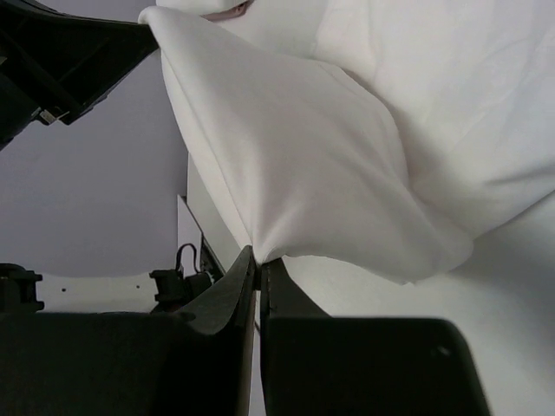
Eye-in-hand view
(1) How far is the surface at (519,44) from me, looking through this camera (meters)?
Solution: 0.198 meters.
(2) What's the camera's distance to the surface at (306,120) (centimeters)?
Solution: 19.8 centimeters.
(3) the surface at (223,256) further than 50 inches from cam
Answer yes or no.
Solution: No.
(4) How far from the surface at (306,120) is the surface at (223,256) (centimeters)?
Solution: 54.2 centimeters.
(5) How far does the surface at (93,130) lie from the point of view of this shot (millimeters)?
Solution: 745 millimeters.
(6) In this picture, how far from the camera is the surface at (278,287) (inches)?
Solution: 3.7 inches.
